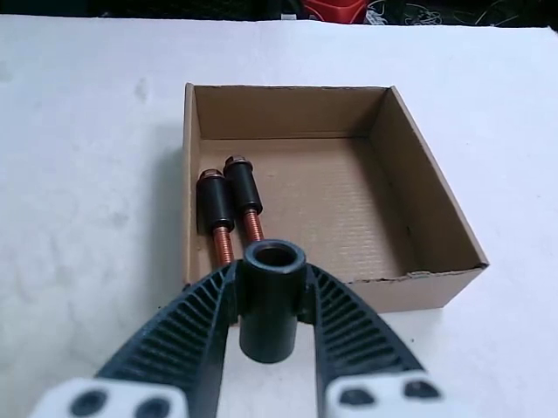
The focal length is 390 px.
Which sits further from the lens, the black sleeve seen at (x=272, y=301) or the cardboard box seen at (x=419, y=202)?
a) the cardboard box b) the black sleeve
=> a)
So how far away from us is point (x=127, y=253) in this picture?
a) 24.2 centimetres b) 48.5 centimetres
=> a)
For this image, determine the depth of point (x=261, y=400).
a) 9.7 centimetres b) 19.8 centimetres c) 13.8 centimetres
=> b)
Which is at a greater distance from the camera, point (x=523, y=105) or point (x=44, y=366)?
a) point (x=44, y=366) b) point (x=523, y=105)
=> b)
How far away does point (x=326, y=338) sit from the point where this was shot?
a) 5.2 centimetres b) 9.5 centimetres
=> b)
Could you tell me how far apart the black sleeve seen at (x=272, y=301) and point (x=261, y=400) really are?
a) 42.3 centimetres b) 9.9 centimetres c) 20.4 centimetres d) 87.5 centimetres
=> b)
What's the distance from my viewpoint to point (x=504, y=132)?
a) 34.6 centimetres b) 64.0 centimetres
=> a)
